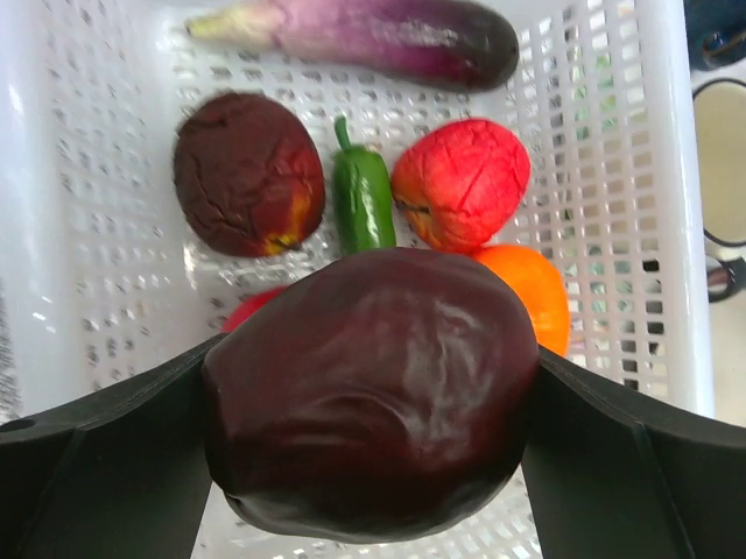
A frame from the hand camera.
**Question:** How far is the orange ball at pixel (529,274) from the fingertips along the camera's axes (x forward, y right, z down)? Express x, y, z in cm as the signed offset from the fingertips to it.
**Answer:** 8.3, 8.1, -2.4

